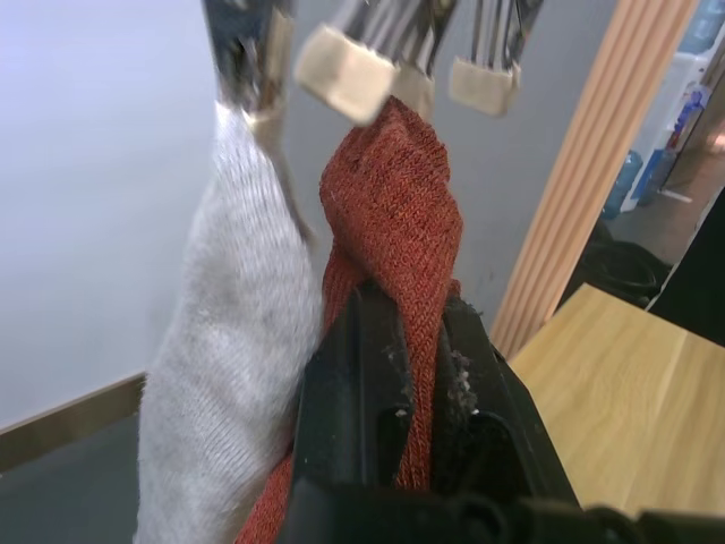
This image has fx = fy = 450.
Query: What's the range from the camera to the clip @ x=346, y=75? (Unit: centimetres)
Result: approximately 7.7 centimetres
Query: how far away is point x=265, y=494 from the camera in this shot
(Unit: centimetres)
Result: approximately 8.0 centimetres
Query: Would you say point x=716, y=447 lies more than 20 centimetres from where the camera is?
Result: yes
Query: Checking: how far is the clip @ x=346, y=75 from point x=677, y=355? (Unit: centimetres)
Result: approximately 46.9 centimetres
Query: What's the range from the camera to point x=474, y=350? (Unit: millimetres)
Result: approximately 69 millimetres
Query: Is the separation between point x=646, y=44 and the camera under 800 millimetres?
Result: yes
